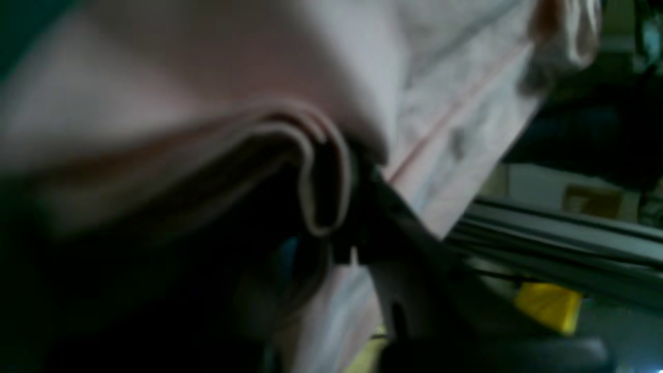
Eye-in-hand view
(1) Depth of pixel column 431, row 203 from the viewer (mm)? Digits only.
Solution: 200
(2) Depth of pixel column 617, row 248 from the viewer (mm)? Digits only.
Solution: 259
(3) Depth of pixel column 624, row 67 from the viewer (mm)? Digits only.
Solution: 707
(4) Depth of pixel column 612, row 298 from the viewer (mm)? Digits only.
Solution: 263
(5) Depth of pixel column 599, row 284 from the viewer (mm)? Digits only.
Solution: 266
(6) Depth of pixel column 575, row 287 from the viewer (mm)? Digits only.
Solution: 282
